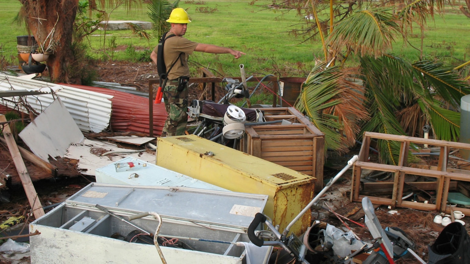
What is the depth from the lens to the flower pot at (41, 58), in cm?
803.1
